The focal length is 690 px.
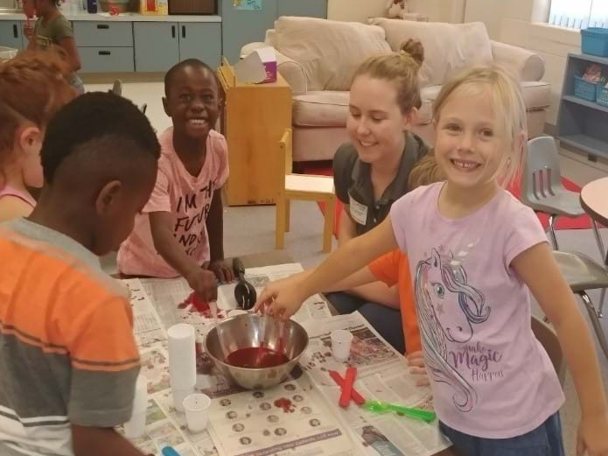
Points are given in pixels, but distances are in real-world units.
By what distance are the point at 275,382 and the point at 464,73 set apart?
657mm

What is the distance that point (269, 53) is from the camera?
4.21 meters

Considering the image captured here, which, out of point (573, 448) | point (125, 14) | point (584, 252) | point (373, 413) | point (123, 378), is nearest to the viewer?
point (123, 378)

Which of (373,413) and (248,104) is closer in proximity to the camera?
(373,413)

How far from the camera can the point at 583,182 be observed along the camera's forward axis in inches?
189

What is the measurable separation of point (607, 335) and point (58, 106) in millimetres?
2411

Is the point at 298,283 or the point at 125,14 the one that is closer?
the point at 298,283

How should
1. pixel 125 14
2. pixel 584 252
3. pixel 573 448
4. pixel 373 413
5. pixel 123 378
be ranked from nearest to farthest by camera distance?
1. pixel 123 378
2. pixel 373 413
3. pixel 573 448
4. pixel 584 252
5. pixel 125 14

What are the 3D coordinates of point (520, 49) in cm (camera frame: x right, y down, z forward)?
(173, -143, 545)

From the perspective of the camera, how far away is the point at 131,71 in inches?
283

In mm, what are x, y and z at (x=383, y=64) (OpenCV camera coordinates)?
(202, -415, 1739)

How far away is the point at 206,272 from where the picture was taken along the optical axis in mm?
1598

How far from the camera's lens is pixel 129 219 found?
0.88m

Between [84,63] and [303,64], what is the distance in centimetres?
302

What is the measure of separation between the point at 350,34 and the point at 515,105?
412 centimetres

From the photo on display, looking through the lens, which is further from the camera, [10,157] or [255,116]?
[255,116]

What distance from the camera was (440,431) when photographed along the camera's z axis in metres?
1.20

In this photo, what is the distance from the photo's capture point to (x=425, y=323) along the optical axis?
1.27 metres

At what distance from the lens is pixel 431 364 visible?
126 cm

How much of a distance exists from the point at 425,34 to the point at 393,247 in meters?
4.40

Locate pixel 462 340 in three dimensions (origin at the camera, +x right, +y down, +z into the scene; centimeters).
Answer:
(28, 20, 119)

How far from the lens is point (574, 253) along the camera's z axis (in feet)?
8.63

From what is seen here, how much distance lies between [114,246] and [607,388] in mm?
2184
